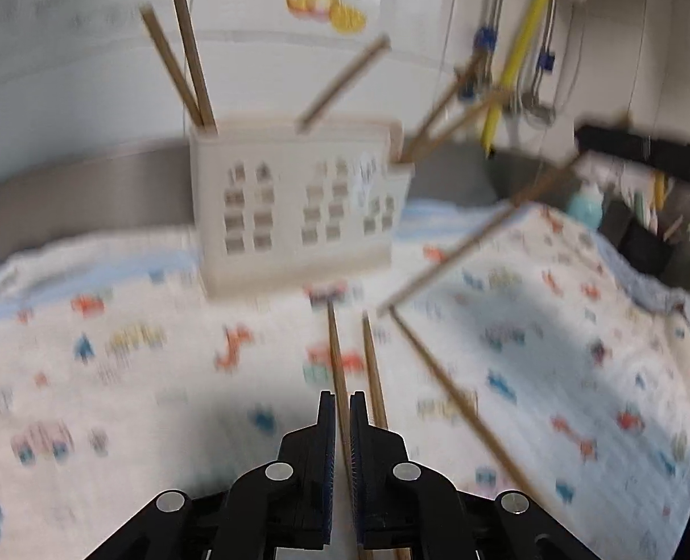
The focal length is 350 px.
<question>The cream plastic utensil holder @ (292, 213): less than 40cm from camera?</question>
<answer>yes</answer>
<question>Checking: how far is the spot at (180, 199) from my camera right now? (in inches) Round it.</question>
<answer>13in</answer>
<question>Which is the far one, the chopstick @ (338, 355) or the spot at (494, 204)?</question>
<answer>the spot at (494, 204)</answer>
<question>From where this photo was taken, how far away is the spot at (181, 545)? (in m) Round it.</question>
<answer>0.05m</answer>
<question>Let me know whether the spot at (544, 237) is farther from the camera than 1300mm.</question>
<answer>no</answer>
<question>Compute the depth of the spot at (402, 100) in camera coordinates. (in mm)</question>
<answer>425mm</answer>
